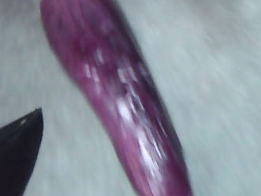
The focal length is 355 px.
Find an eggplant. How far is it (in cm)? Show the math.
Pixel: (114, 102)
Endpoints: (102, 122), (156, 91)
Size in the image = sqrt((156 - 102)**2 + (122 - 91)**2) = 62 px
Actual size ~ 3.2 cm
Distance from the camera = focal length * actual size / size in the image = 355 * 3.2 / 62 = 18.3 cm
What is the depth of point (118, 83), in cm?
17.7
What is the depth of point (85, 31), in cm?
17.6
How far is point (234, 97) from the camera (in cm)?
22.2
